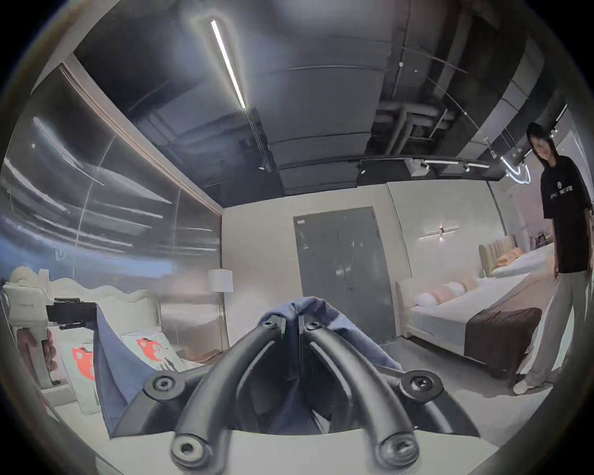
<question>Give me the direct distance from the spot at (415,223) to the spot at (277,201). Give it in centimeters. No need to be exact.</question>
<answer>262 cm</answer>
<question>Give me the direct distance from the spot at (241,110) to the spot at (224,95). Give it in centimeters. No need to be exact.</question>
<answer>52 cm</answer>
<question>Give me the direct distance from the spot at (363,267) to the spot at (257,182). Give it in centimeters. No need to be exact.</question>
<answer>256 cm</answer>
